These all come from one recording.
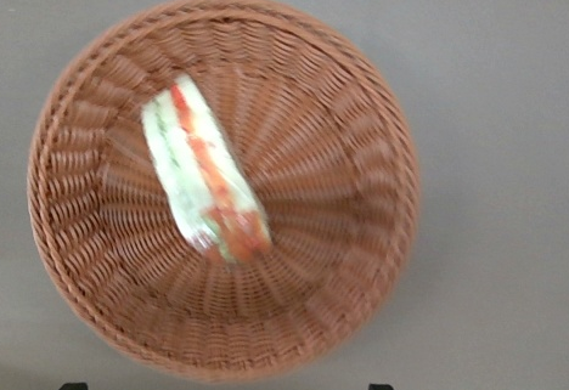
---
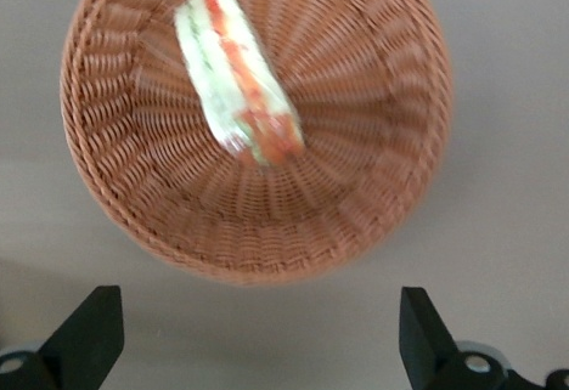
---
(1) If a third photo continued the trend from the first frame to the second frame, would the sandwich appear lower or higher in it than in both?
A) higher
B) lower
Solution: A) higher
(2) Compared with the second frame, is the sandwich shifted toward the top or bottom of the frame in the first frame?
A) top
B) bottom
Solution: B) bottom
